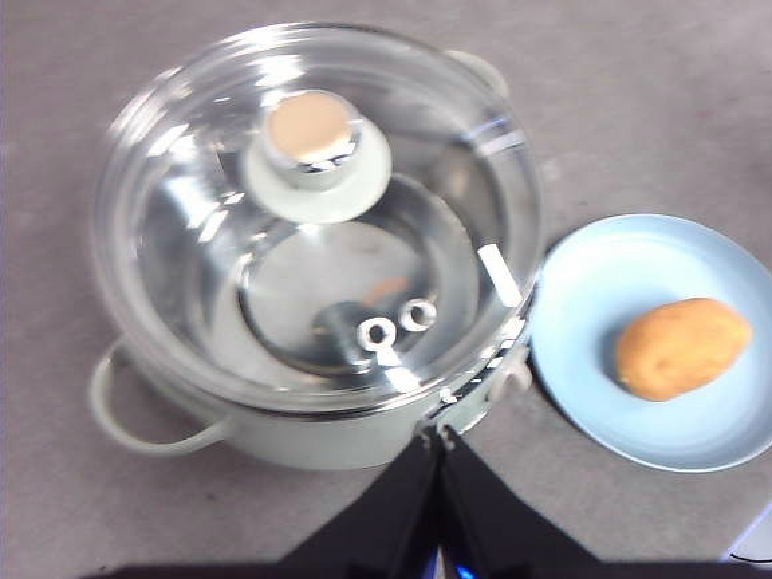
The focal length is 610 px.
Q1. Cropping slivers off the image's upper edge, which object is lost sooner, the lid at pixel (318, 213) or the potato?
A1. The lid.

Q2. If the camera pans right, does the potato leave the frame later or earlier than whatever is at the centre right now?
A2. Later.

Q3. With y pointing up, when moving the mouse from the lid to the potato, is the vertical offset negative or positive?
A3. Negative.

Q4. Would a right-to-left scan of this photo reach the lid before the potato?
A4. No.

